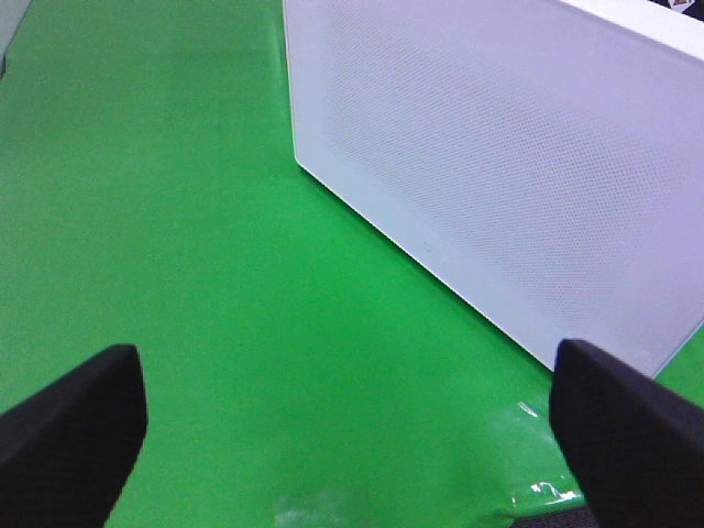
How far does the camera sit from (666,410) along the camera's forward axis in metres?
0.09

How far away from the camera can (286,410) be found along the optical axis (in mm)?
391

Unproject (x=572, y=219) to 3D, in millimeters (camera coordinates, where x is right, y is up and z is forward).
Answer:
(126, 12, 309)

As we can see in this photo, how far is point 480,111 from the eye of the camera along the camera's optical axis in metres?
0.32

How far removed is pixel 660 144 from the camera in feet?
0.81

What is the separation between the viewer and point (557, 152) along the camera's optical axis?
0.965ft

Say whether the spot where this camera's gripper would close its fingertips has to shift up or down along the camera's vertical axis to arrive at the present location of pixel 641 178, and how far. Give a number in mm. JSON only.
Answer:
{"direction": "up", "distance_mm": 61}

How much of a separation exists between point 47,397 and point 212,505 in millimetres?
296

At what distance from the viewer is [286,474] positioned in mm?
362

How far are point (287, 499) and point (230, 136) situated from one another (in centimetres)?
38.3

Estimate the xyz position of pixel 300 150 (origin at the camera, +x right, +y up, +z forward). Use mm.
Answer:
(-47, 87, 523)

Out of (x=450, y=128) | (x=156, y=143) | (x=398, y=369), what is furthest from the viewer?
(x=156, y=143)

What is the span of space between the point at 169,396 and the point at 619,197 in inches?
12.71

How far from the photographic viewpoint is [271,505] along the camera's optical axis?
13.76 inches

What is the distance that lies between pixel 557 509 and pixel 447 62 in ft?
0.95

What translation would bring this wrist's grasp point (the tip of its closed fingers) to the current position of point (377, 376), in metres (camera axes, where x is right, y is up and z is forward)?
(0.021, -0.071, 0.289)

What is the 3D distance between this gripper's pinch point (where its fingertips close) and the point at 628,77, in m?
0.20

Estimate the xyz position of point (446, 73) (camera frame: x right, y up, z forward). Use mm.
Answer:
(57, 100, 326)

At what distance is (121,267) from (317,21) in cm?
26.4

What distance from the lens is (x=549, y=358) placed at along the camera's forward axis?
1.299 ft

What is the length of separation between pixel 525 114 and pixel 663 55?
0.258 ft

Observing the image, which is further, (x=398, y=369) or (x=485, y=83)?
(x=398, y=369)

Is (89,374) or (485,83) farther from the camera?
(485,83)

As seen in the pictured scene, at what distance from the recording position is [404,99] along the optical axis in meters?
0.37

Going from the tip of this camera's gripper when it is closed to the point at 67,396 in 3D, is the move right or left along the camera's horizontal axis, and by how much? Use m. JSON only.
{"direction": "left", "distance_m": 0.048}

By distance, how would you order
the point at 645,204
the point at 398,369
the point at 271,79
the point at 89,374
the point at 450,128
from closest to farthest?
the point at 89,374
the point at 645,204
the point at 450,128
the point at 398,369
the point at 271,79

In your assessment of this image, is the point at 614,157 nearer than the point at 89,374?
No
